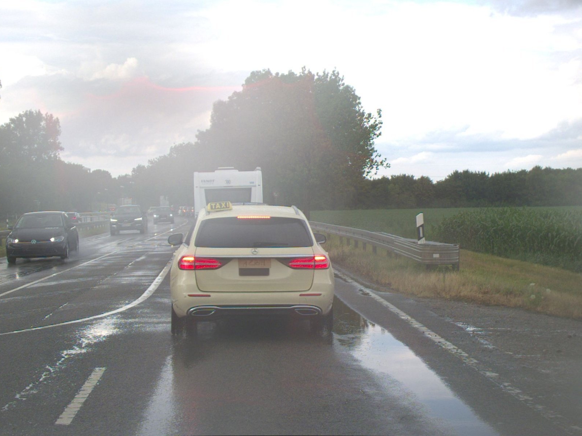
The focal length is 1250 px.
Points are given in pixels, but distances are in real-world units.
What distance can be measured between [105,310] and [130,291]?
3957 mm

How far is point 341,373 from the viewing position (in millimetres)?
11056

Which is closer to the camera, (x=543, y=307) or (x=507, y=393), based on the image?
(x=507, y=393)

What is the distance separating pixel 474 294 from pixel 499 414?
992 cm

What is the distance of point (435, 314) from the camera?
1663 cm

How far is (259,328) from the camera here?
1303 centimetres

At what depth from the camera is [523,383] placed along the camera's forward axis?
10464mm

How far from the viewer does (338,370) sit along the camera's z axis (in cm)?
1122

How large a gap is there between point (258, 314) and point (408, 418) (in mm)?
4485

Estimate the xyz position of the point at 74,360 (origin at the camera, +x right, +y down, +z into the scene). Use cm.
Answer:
(-210, 137, 1206)

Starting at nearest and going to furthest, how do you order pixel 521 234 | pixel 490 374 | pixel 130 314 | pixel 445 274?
pixel 490 374
pixel 130 314
pixel 445 274
pixel 521 234

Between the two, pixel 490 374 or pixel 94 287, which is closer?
pixel 490 374

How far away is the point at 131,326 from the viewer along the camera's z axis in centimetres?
1545

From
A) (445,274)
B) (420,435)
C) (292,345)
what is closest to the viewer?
(420,435)

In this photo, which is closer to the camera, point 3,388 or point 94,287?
point 3,388

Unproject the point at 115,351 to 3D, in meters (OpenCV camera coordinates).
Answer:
(-1.79, 1.35, 12.68)

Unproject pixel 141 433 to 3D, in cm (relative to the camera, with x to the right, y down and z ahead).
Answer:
(-99, 142, 827)

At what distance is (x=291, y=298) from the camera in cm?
1308

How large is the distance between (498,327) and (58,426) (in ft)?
25.4

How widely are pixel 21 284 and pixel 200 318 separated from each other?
469 inches

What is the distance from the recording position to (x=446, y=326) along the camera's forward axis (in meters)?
15.1

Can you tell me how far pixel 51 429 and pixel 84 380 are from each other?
7.91 feet

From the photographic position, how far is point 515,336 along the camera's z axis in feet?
47.0
